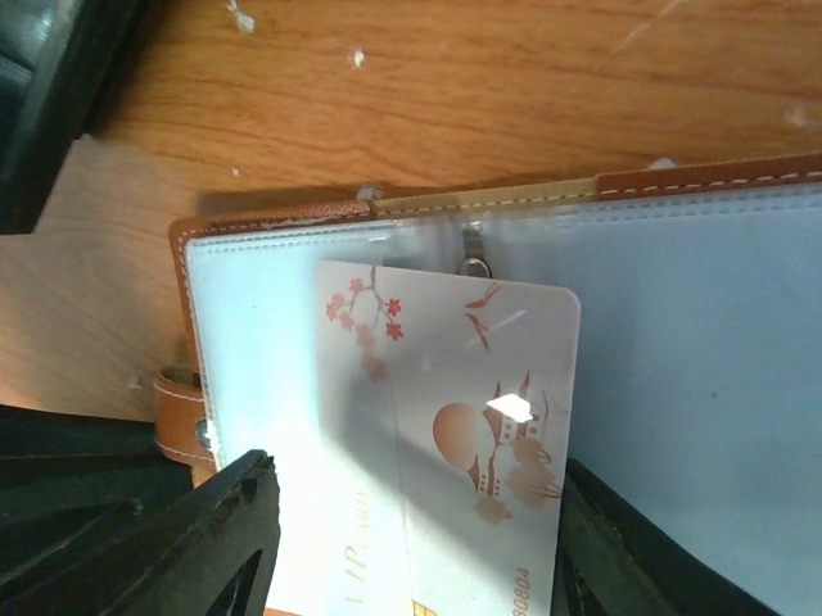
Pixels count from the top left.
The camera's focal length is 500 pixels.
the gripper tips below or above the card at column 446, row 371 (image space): below
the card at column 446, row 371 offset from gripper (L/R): right: 5mm
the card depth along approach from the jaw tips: 5mm
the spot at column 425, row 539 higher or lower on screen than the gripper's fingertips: lower
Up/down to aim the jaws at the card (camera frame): up
